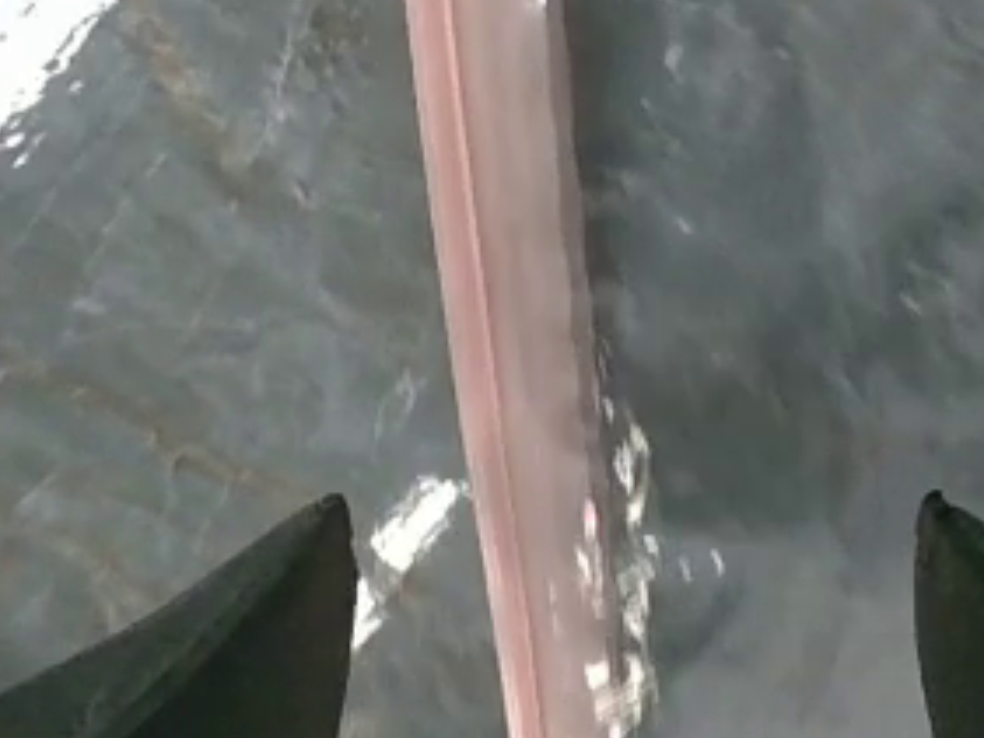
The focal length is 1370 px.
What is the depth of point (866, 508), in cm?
17.7
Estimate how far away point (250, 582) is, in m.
0.122
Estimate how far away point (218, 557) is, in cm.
18.7
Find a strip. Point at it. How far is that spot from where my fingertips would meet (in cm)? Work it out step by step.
Where the fingertips would meet: at (631, 548), depth ~ 14.9 cm
Strip: at (488, 320), depth ~ 17.4 cm
Forward = object depth - fingertip depth = 17.4 - 14.9 = 2.5 cm
Right of the fingertips ~ -1.8 cm
Down from the fingertips ~ -2.5 cm
Total distance = sqrt(forward**2 + right**2 + down**2) = sqrt(2.5**2 + (-1.8)**2 + (-2.5)**2) = 4.0 cm
